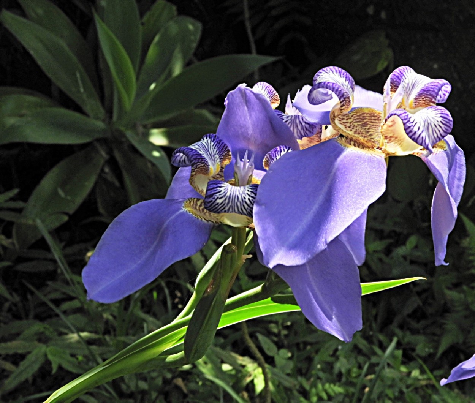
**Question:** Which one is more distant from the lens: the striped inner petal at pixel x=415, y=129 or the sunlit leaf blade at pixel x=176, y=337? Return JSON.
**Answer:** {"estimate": "sunlit leaf blade"}

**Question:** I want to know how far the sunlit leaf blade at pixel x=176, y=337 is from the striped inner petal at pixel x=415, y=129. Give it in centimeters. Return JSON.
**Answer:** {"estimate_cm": 11.7}

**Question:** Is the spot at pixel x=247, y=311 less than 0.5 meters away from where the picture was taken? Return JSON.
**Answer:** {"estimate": true}

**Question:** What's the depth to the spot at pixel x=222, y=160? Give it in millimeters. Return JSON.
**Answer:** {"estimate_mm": 282}

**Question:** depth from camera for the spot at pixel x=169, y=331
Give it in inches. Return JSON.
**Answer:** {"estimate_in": 11.8}

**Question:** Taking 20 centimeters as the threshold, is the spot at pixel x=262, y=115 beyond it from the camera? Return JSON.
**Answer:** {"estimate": true}

